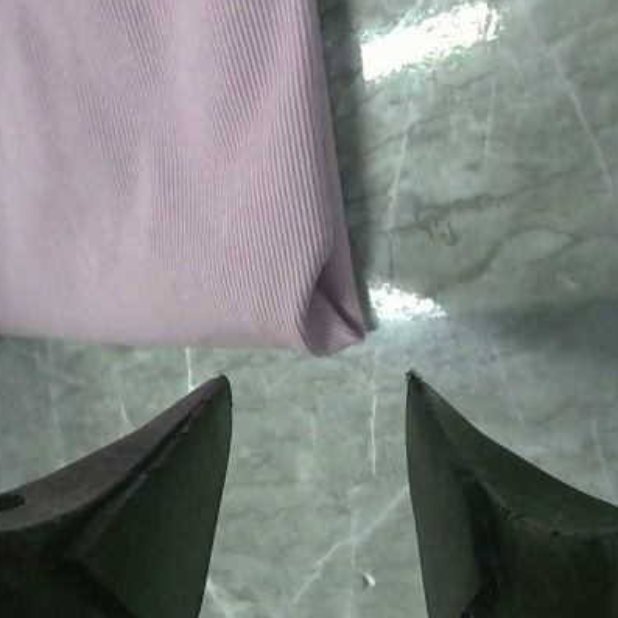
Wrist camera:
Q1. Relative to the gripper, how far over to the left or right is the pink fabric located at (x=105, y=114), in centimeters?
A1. Around 6.9 centimeters left.

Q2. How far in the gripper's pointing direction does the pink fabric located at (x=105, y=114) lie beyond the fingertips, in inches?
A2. About 3.5 inches along the axis.

